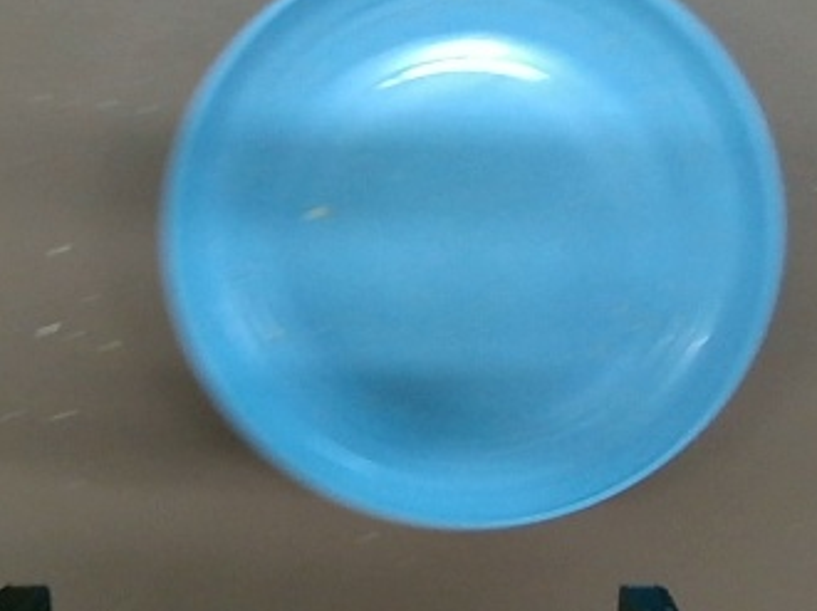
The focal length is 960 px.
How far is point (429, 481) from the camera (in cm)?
34.1
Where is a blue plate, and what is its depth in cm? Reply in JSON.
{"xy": [471, 233], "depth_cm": 33.0}
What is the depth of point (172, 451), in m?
0.358
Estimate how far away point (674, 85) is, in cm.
30.6
